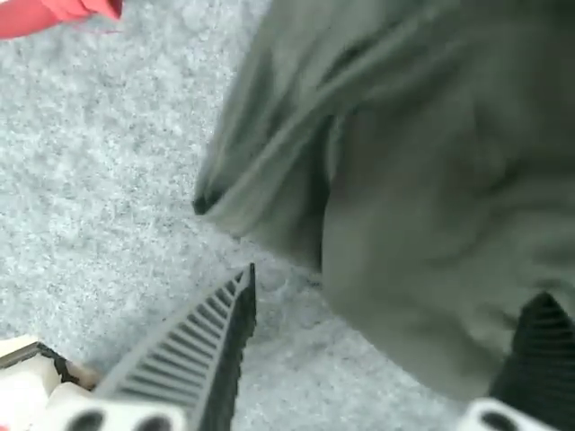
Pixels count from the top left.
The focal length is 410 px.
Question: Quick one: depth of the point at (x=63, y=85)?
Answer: 14.7 centimeters

